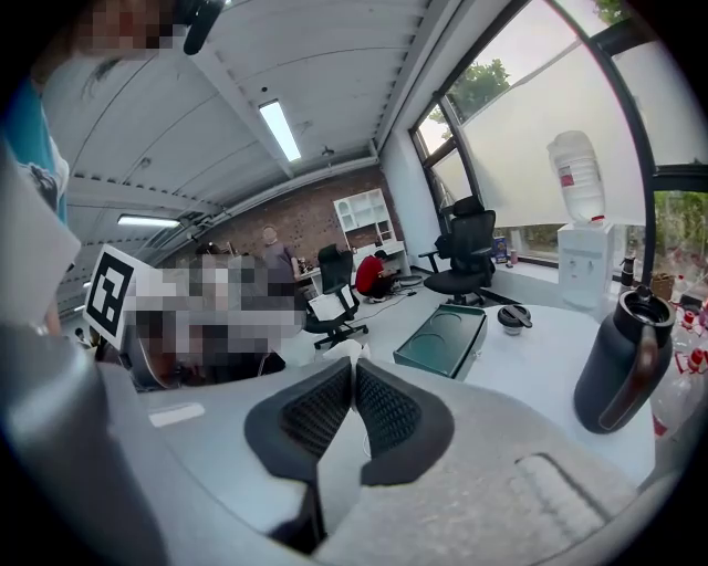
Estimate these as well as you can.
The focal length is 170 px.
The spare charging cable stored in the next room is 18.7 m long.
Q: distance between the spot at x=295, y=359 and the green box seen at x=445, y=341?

around 182 cm

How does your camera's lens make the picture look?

Wide, curved fisheye view with dark corners

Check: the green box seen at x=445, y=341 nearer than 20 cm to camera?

no

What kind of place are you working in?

An office-like indoor workspace

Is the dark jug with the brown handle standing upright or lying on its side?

The dark jug is standing upright.

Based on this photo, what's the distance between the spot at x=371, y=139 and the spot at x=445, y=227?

around 216 cm

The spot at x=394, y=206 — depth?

around 338 cm

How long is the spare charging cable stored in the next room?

18.7 m

